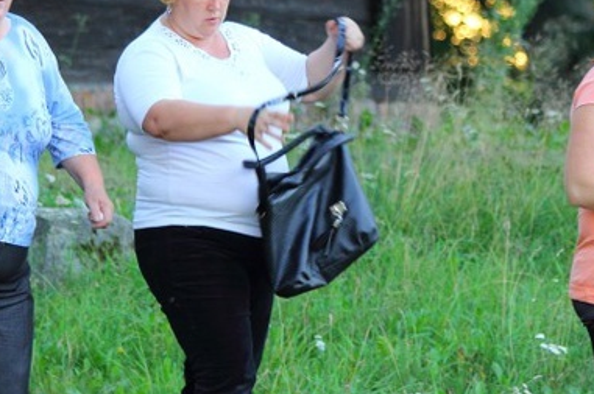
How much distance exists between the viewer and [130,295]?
14.1 metres

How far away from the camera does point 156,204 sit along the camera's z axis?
9645mm

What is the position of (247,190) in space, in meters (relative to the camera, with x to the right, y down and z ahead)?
(-0.14, -0.02, 9.56)

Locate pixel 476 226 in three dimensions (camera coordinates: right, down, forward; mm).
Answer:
(868, 143, 15946)

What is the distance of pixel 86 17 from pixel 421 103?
209 cm

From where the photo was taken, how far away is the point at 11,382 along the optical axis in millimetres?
9945

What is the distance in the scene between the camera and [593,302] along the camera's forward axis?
8.82m

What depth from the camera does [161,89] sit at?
9403 millimetres

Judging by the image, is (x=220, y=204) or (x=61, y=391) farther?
(x=61, y=391)

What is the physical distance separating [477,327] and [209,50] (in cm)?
409

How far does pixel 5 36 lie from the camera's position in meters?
9.88

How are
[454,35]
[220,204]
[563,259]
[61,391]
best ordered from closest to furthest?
[220,204] < [61,391] < [563,259] < [454,35]

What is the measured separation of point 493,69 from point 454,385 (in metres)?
6.34

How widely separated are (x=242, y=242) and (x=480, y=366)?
12.1 ft

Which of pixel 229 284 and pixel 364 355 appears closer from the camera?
pixel 229 284

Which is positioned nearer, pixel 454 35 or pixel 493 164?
pixel 493 164

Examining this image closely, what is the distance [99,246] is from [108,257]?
0.12 meters

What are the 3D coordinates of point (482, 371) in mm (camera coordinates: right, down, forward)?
(739, 696, 13118)

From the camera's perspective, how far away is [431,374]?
12.9 metres

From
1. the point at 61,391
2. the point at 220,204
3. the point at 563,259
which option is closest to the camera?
the point at 220,204

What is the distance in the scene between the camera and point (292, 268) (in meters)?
9.38

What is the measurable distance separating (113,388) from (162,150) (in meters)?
3.00

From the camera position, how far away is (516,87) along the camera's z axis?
772 inches
